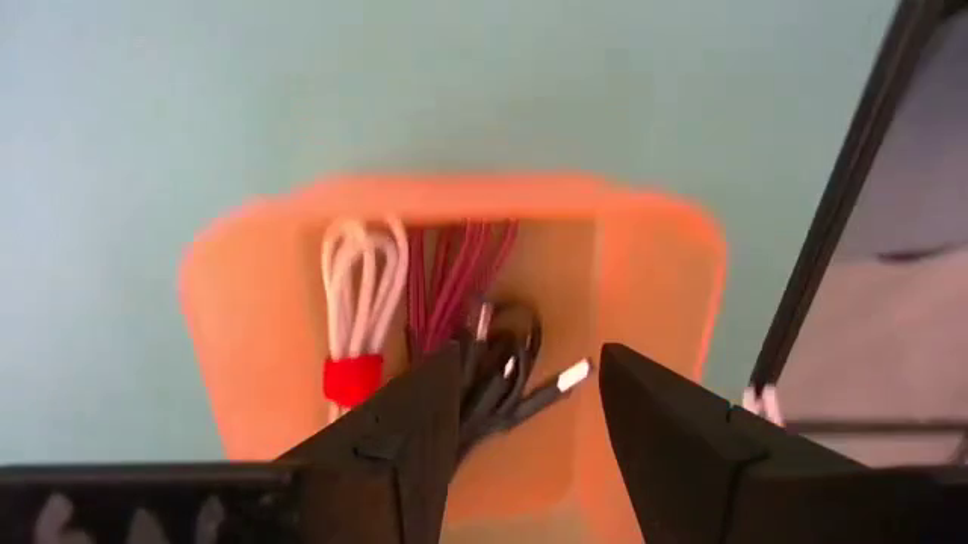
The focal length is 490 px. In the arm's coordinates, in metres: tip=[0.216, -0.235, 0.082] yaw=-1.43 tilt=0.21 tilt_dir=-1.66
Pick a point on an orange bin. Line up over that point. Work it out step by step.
Orange bin: pixel (452, 241)
Going straight down, the gripper lands at: (472, 244)
Error right in the image ≈ -0.007 m
Error up in the image ≈ 0.001 m
Image right, in the arm's axes = (cos(yaw), sin(yaw)) = (cos(-1.43), sin(-1.43)) = (0.140, -0.990)
Image up, in the arm's axes = (-sin(yaw), cos(yaw)) = (0.990, 0.140)
Move = error right * image right + error up * image up = -0.007 * (0.140, -0.990) + 0.001 * (0.990, 0.140) = (0.000, 0.007) m
Target = tip + move = (0.216, -0.235) + (0.000, 0.007) = (0.216, -0.228) m
Distance to move = sqrt(0.000^2 + 0.007^2) = 0.007 m
Already lined up (within 0.02 m)? 0.007 < 0.02, so yes
